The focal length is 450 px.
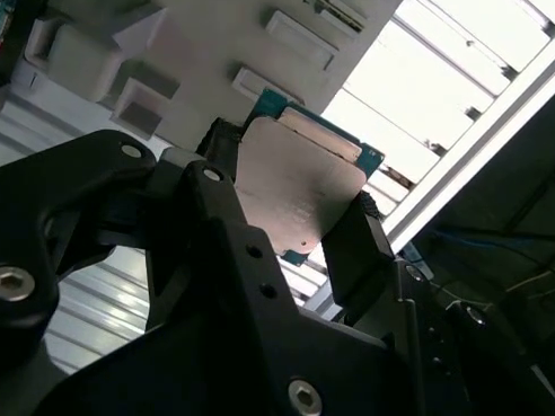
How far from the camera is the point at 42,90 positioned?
35.3cm

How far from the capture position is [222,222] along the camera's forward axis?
0.090 metres

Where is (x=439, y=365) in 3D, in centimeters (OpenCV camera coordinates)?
(3.1, 3.0, 8.7)

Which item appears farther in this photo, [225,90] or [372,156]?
[225,90]

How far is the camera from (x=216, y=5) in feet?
1.045

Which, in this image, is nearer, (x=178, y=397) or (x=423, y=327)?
(x=178, y=397)

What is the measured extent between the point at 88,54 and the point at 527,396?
0.208 m

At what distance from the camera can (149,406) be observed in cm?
6.1

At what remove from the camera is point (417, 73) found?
355 millimetres

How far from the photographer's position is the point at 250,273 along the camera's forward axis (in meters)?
0.081

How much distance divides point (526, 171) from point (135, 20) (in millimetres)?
1283

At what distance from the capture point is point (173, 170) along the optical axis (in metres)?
0.115

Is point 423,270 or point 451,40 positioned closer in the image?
point 451,40

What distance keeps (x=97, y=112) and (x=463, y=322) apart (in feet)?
1.104

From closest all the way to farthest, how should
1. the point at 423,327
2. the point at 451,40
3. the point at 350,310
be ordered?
the point at 423,327
the point at 350,310
the point at 451,40

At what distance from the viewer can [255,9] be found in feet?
1.053

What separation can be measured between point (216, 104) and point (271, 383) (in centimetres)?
31.7

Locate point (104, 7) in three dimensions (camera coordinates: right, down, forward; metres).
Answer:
(-0.126, -0.147, 0.317)

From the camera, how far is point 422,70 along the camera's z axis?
1.160 feet

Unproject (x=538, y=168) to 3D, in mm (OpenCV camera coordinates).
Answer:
(733, -111, 1269)

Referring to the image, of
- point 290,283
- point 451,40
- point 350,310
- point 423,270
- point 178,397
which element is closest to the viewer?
point 178,397

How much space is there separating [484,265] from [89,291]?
1.288m

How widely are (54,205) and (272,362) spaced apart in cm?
4.8
